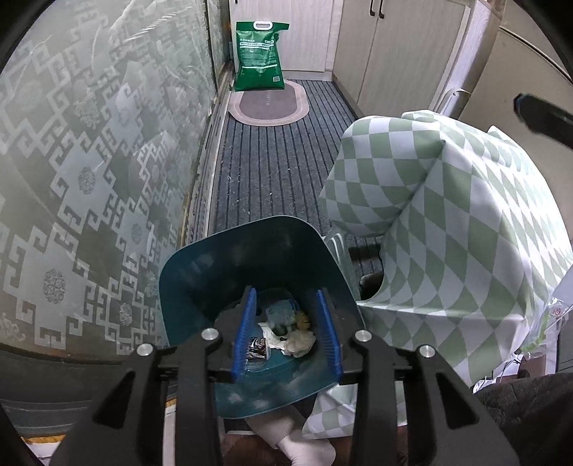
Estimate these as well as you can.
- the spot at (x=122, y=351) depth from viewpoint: 179 millimeters
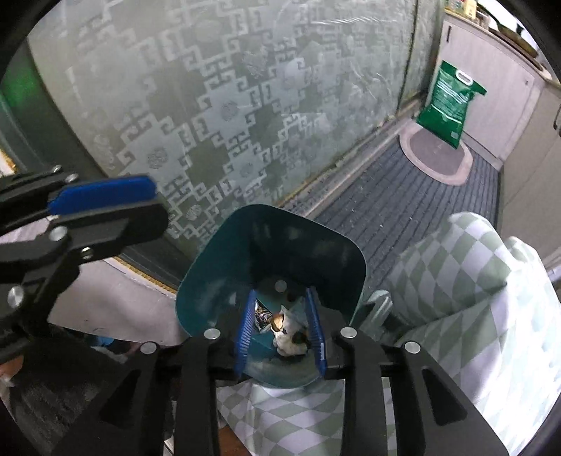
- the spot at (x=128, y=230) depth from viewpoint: 68 millimeters
